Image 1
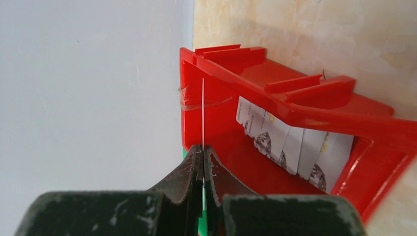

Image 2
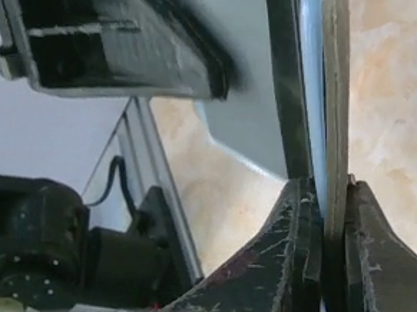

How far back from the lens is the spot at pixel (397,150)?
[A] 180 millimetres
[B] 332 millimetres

B

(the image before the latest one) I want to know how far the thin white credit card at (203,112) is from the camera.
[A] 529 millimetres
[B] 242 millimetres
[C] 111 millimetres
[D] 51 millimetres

B

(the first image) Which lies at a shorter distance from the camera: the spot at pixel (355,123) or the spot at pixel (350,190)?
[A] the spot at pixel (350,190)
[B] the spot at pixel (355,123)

B

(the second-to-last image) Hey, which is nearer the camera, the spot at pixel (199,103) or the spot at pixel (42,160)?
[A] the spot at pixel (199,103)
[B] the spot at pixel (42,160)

A

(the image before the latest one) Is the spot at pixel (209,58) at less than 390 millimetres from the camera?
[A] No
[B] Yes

B

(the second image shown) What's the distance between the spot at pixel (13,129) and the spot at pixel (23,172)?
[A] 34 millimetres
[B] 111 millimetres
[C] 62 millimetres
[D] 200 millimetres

C

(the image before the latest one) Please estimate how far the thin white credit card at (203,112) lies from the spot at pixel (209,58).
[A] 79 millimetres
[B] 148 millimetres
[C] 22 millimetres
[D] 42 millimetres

A

